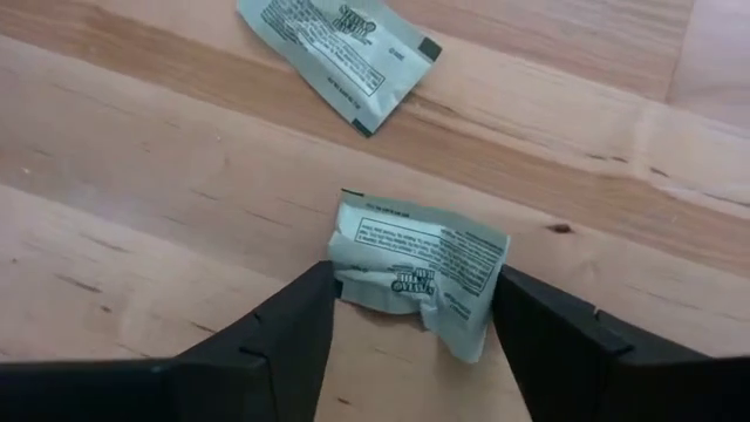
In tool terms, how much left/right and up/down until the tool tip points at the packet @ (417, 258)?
Left by 0.1 cm, then up by 0.7 cm.
